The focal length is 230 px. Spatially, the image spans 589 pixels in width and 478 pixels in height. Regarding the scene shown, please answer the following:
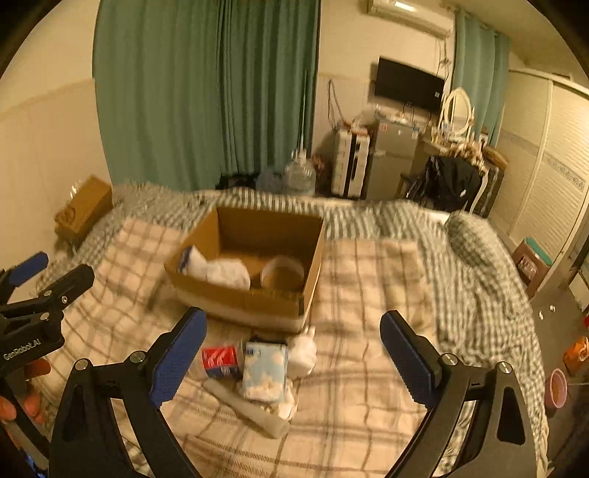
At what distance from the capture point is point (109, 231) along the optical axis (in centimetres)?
45.8

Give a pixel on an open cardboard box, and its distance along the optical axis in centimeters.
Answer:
(243,298), 28.9 centimeters

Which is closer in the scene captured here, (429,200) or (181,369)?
(181,369)

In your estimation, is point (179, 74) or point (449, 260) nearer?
point (449, 260)

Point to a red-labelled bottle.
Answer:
[220, 362]

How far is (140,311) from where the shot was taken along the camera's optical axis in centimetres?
36.6

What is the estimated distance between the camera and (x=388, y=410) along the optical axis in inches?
8.57

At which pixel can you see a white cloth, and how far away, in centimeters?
(221, 271), 35.9 centimeters

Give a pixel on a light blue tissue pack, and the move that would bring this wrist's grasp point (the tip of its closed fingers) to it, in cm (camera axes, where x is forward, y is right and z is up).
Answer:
(265, 369), offset (10.8, -3.4, -10.7)

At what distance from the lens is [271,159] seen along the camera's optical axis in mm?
2289

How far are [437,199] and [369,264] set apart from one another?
1.151 metres

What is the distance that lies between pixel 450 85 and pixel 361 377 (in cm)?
271.5

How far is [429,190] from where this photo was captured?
1.247 m

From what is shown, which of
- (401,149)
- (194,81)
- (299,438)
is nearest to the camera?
(299,438)

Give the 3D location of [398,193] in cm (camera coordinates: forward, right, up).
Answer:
(167.8, 84.6, 43.6)

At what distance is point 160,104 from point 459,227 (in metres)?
1.558

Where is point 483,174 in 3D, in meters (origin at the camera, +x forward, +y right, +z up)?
(1.039, 1.237, 0.475)

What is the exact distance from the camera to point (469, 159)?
1057 mm

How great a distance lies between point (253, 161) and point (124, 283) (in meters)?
2.196

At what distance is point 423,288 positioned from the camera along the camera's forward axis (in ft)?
1.187

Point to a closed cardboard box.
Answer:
(83, 209)

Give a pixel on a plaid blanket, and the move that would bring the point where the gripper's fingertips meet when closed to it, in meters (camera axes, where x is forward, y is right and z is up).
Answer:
[368, 294], offset (0.253, 0.131, -0.049)

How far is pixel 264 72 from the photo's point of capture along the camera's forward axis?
1702 millimetres
